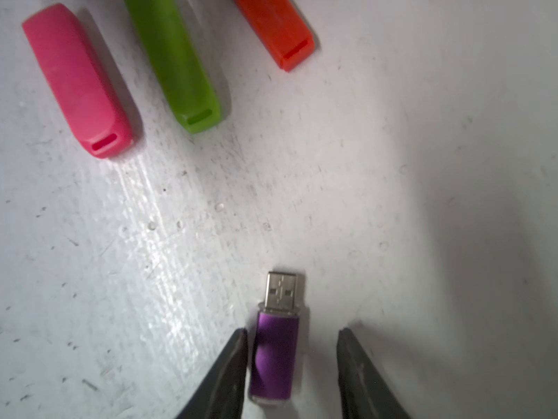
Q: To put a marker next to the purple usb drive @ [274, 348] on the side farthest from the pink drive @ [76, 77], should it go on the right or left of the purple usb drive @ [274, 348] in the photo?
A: right
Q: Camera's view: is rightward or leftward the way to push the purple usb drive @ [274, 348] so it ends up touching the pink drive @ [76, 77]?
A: leftward
